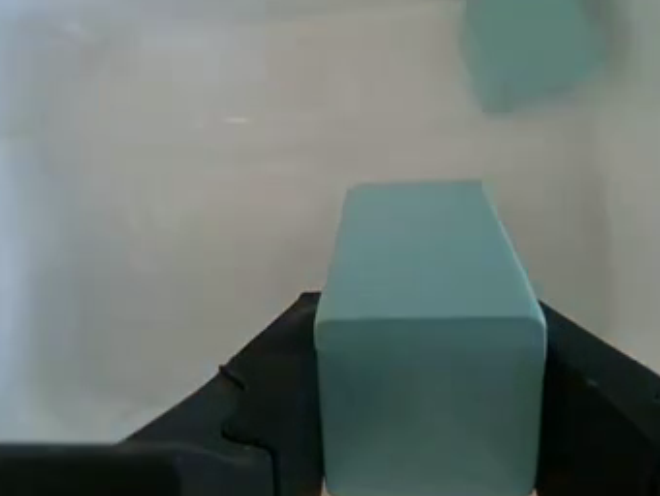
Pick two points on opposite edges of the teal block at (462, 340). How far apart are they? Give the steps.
Real span ≈ 2.9 cm
Endpoints: (316, 340), (544, 340)
Span in pixels = 544 - 316 = 228 px
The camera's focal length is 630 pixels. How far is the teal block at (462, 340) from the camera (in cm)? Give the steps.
Distance = focal length · real span / span in pixels = 630 · 2.9 / 228 = 8.0 cm
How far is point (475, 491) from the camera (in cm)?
8.5
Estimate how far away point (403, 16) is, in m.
0.201
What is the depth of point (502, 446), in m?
0.082
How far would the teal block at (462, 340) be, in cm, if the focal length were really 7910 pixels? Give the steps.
Distance = focal length · real span / span in pixels = 7910 · 2.9 / 228 = 100.6 cm
